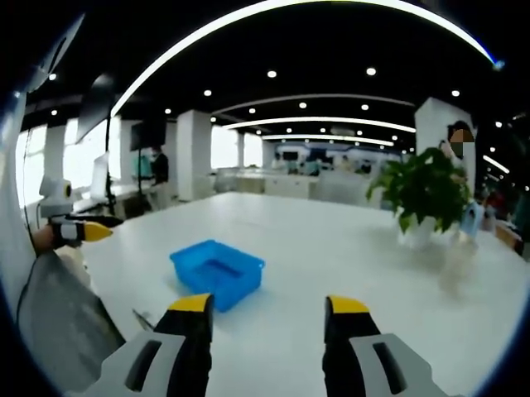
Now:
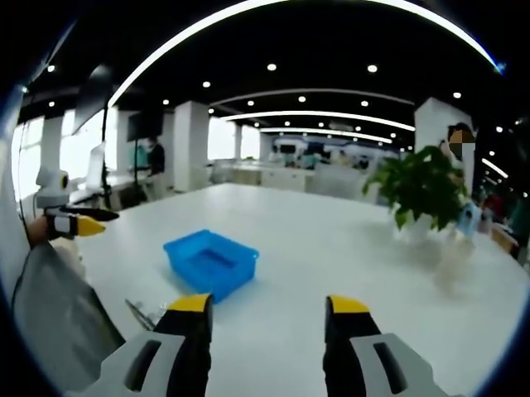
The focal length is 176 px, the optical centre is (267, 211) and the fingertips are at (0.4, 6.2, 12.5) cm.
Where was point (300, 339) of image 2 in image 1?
[303, 346]
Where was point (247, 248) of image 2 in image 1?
[253, 258]
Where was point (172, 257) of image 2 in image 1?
[178, 267]
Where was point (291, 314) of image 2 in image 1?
[295, 322]
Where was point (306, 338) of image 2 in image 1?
[308, 346]
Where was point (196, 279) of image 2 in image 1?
[203, 289]
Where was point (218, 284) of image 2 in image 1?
[224, 294]
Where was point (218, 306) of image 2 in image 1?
[223, 314]
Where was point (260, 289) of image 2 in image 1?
[266, 299]
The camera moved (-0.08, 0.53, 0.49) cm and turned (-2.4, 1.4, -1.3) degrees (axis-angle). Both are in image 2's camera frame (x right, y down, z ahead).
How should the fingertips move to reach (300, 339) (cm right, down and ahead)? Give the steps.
Match in image 1: (303, 346)
Lens distortion: too large to triangulate
Depth: about 19.3 cm
Right of the camera: about 4.5 cm
Down from the camera: about 17.6 cm
Offset = (right, down, depth) - fingertips = (4.5, 17.6, 19.3) - (0.4, 6.2, 12.5) = (4.1, 11.4, 6.8) cm
Between the fingers? no
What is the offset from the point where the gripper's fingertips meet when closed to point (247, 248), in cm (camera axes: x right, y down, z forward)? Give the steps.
Match in image 1: (253, 258)
Lens distortion: small
With the camera's turn undone = (253, 258) rotated by (2.4, -1.4, 1.3) degrees = (248, 250)
Disparity in y = 250 - 248 = 2 px, too small to triangulate
Depth: about 33.1 cm
Right of the camera: about -3.9 cm
Down from the camera: about 7.1 cm
Offset = (right, down, depth) - fingertips = (-3.9, 7.1, 33.1) - (0.4, 6.2, 12.5) = (-4.3, 0.9, 20.6) cm
Between the fingers? no
